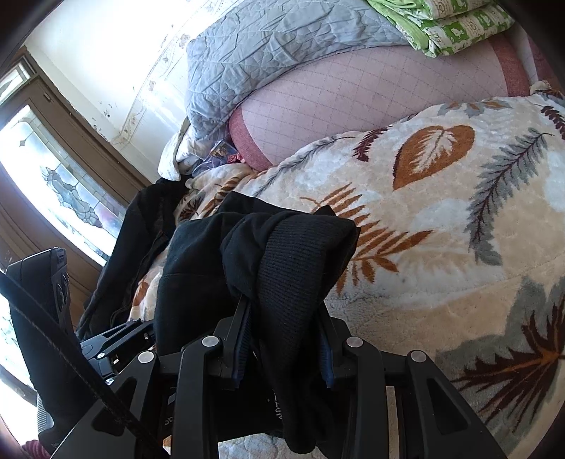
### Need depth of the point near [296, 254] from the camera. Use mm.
About 100 millimeters.

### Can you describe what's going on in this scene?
A black gripper is over a bed or couch covered with a leaf-print cover, with a bunched-up piece of black cloth at its jaws. Folded blankets and a pink quilted item lie further back, and a door with decorative glass is on the left.

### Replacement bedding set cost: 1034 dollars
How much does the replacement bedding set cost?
1034 dollars

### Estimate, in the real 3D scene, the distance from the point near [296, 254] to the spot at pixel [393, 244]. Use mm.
About 133 millimeters.

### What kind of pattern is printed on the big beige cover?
Leaves and fern fronds

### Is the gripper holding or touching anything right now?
Yes, it appears to be holding a piece of black cloth.

